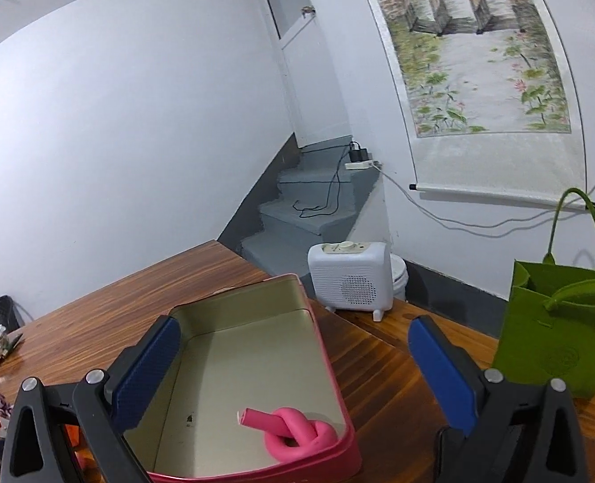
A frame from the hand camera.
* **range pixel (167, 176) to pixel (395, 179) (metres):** 1.47
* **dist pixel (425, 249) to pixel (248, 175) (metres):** 1.35
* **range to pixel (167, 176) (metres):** 1.72
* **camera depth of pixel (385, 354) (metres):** 0.25
